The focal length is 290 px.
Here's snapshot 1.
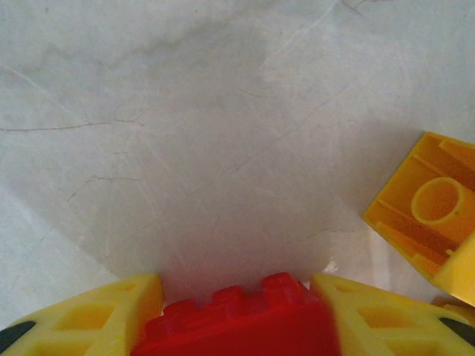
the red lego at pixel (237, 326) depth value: 2.8 in.
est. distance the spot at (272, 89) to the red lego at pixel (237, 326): 2.4 in.
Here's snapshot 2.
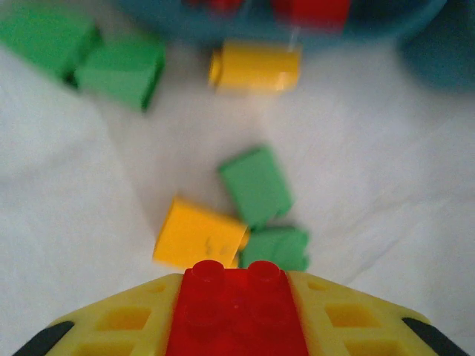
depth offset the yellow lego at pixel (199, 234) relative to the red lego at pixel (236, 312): 2.9 in.
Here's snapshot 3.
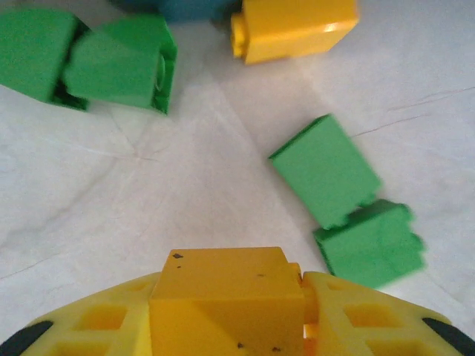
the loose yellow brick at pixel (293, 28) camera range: 3.9 in.
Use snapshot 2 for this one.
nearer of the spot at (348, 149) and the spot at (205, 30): The spot at (205, 30).
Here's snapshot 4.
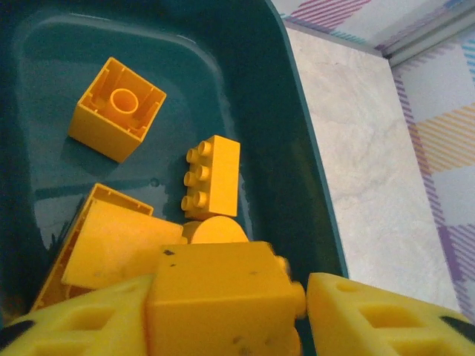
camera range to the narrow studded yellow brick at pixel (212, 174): 6.8 in.
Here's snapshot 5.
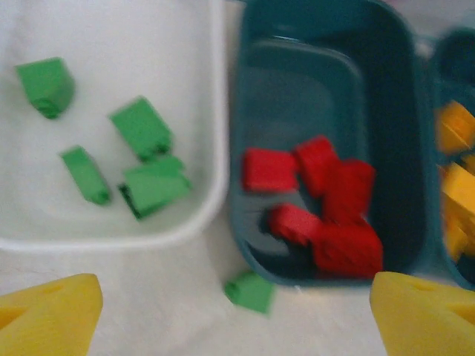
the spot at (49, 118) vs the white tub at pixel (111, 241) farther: The spot at (49, 118).
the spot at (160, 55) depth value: 10.4 in.
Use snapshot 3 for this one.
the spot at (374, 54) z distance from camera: 5.2 in.
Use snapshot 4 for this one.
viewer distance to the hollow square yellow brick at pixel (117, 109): 5.4 in.
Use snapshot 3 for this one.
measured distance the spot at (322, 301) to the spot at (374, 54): 4.5 in.
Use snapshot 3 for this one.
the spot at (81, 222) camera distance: 5.4 in.
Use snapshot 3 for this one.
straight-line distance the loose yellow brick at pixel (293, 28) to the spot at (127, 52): 2.3 in.
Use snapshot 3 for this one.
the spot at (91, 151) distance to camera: 5.2 in.
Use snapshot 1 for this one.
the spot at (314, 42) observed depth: 2.8 in.
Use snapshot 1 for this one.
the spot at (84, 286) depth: 3.6 in.
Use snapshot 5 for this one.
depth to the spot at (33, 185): 8.9 in.
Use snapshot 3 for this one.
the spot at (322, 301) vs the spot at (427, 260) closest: The spot at (322, 301).
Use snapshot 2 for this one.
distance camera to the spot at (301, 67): 6.9 in.
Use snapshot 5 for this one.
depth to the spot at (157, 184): 8.2 in.
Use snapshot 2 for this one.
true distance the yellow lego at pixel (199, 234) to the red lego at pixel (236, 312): 3.0 in.
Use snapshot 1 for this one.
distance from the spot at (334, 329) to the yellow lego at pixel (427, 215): 1.4 in.
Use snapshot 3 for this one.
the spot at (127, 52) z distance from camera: 3.9 in.
